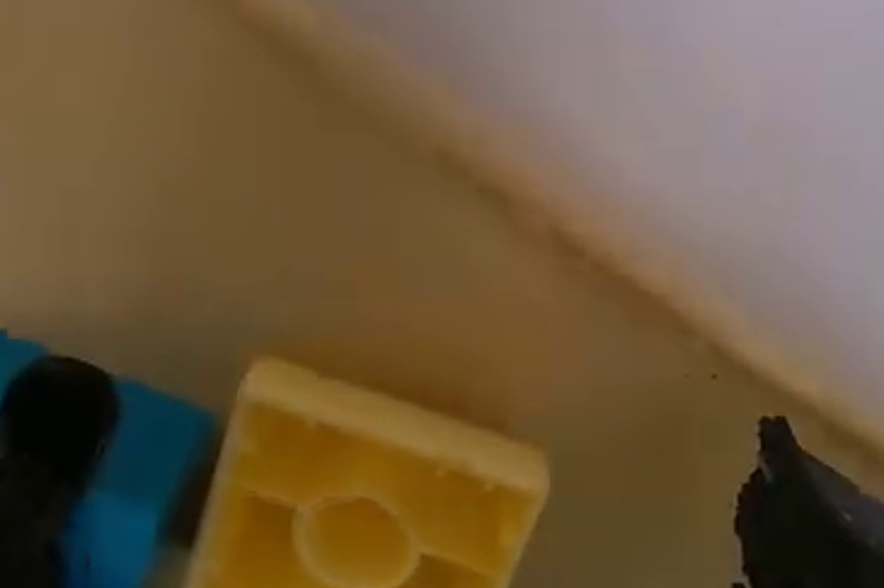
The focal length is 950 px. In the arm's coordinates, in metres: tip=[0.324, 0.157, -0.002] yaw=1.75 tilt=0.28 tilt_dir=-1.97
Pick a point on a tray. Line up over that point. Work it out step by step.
Tray: pixel (190, 231)
Where the gripper would land: (396, 456)
Error right in the image ≈ -0.029 m
Error up in the image ≈ 0.018 m
Image right, in the arm's axes = (cos(yaw), sin(yaw)) = (cos(1.75), sin(1.75)) = (-0.178, 0.984)
Image up, in the arm's axes = (-sin(yaw), cos(yaw)) = (-0.984, -0.178)
Move = error right × image right + error up × image up = -0.029 × (-0.178, 0.984) + 0.018 × (-0.984, -0.178) = (-0.013, -0.032) m
Target = tip + move = (0.324, 0.157) + (-0.013, -0.032) = (0.311, 0.125) m
Length of the move = √((-0.013)² + (-0.032)²) = 0.035 m
Lined up to begin with (within 0.02 m)? 0.035 ≥ 0.02, so no
